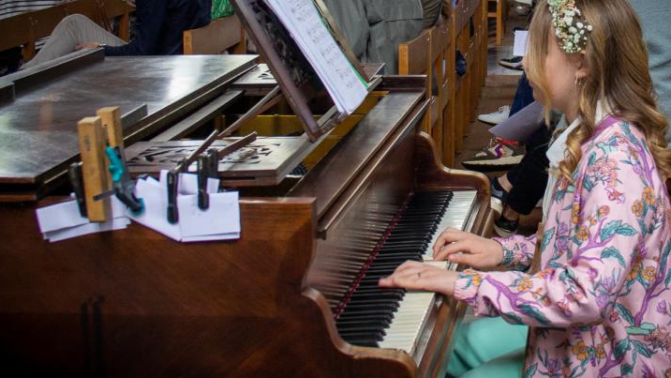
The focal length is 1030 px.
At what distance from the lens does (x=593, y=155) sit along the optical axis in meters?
1.98

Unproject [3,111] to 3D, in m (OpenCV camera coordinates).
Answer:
(-0.77, -0.18, 2.43)

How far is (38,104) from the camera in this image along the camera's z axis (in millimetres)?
2500

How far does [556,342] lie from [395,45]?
274 cm

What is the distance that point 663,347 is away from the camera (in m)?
2.06

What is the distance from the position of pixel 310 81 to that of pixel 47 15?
109 inches

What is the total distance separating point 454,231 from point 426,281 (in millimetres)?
361

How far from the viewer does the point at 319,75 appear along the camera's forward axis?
213 cm

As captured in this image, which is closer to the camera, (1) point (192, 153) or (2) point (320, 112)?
(1) point (192, 153)

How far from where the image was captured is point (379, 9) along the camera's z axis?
15.0 ft

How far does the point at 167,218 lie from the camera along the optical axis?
177cm

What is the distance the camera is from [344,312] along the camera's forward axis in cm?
206

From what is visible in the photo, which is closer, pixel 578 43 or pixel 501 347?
pixel 578 43

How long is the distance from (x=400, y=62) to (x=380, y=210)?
1591 mm

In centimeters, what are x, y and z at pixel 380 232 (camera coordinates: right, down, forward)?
(11, 10, 248)

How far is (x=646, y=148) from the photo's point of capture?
6.74ft

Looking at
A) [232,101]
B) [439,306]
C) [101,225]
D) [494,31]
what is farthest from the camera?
[494,31]

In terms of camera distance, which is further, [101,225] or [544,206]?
[544,206]

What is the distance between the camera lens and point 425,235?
2.54 metres

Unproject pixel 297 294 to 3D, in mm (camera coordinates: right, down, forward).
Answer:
(-64, 180, 1767)

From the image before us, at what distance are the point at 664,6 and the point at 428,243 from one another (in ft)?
7.15

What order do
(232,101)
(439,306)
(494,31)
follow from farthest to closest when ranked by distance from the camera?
(494,31), (232,101), (439,306)

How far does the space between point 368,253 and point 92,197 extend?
30.7 inches
